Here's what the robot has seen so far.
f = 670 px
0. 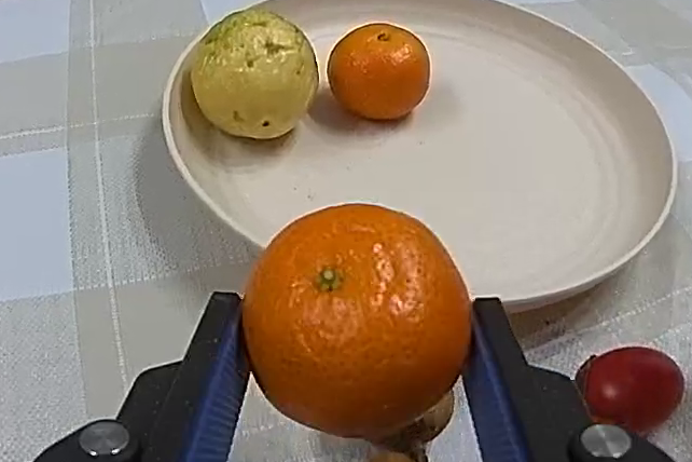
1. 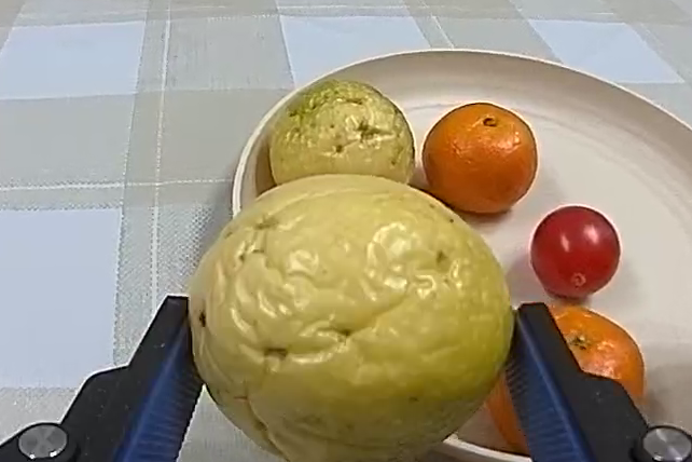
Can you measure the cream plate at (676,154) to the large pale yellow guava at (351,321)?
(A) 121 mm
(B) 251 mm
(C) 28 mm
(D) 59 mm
(B)
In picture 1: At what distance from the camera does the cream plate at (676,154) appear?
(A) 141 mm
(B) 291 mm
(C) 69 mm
(B)
